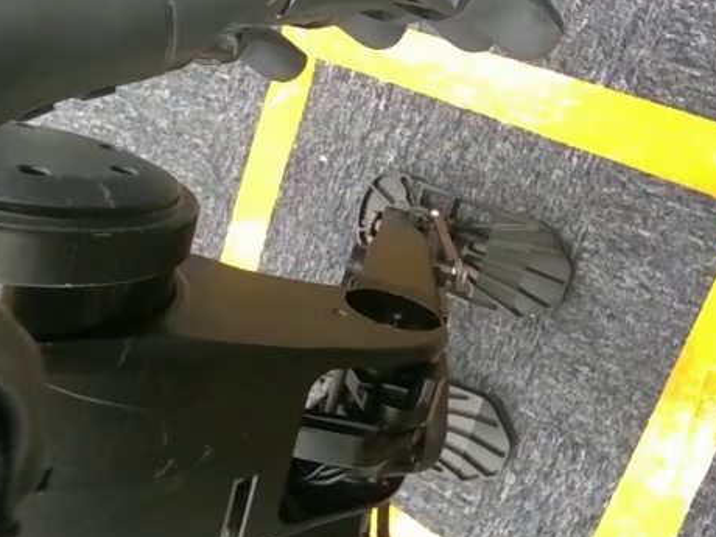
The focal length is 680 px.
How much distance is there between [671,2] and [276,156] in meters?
0.359

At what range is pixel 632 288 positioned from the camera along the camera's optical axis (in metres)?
0.495

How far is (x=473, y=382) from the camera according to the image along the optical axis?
1.901 ft

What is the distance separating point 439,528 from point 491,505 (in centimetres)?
6.1

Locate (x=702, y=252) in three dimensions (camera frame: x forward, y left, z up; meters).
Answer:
(0.467, -0.243, 0.011)

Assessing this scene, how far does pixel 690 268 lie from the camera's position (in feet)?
1.549

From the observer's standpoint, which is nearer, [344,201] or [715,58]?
[715,58]

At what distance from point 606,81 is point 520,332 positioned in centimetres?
20.7

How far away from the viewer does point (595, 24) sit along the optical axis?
490 millimetres

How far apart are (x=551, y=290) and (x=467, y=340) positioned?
0.097 metres

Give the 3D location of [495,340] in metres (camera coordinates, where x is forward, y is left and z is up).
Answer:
(0.564, -0.115, -0.059)

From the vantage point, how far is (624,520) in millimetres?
521

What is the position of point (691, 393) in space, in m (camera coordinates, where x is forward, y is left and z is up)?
(0.484, -0.242, -0.090)

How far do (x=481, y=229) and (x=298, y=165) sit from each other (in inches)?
7.88

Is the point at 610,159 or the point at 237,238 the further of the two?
the point at 237,238

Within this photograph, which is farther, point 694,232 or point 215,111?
point 215,111

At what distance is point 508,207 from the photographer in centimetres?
54.1

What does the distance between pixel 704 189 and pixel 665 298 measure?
8.2cm

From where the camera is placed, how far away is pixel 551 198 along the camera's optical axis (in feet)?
1.705

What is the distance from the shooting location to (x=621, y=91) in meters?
0.484

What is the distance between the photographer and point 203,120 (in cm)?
68.2
